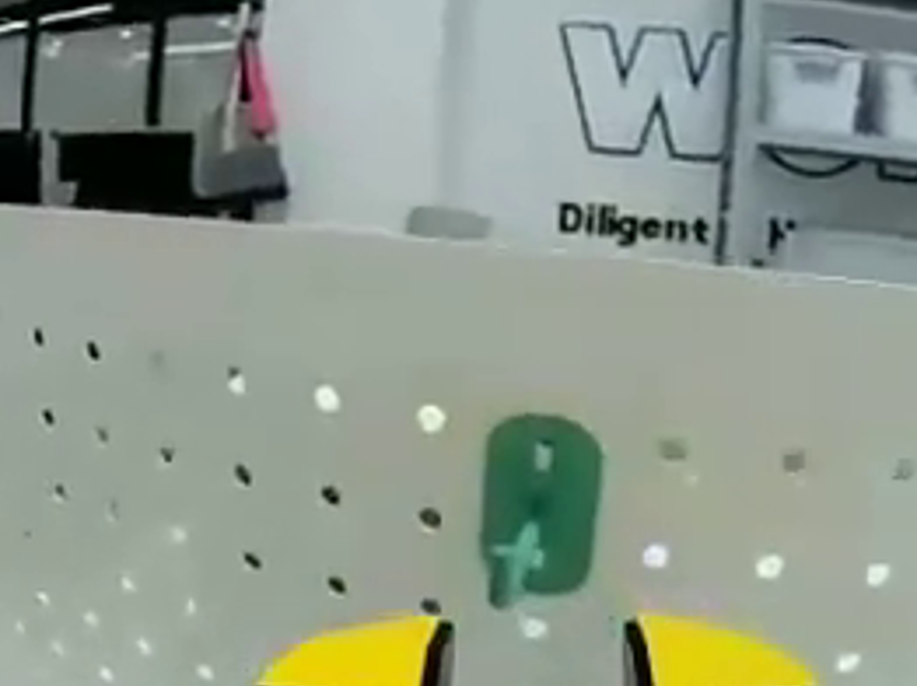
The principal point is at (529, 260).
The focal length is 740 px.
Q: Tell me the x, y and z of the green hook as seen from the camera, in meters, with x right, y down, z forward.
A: (0.000, 0.050, 0.157)
